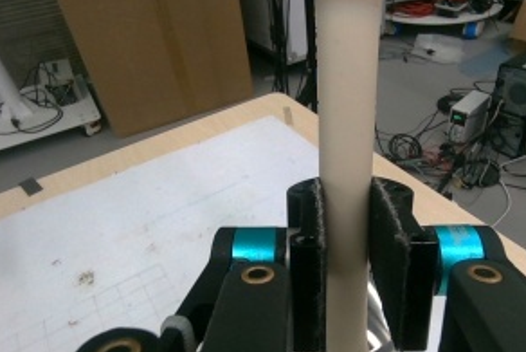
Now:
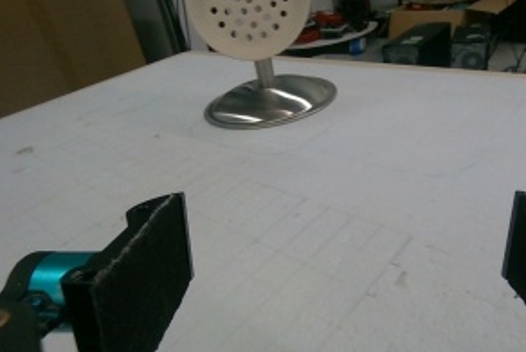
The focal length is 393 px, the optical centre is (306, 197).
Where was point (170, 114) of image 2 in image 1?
hidden
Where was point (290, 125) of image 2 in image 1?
out of view
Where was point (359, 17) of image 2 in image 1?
out of view
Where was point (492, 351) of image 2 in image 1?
out of view
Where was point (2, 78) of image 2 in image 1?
[105, 29]
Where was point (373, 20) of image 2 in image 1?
[500, 2]
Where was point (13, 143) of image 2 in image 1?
[79, 255]
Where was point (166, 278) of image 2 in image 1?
on the gripper
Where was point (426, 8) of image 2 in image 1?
out of view
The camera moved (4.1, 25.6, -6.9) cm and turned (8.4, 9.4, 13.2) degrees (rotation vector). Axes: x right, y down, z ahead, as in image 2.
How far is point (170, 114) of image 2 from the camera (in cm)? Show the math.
Same point in image 1: hidden, so can't triangulate
Depth by eye ≈ 45.2 cm
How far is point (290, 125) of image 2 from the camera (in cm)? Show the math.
Same point in image 1: out of view, so can't triangulate
Depth by eye ≈ 37.2 cm
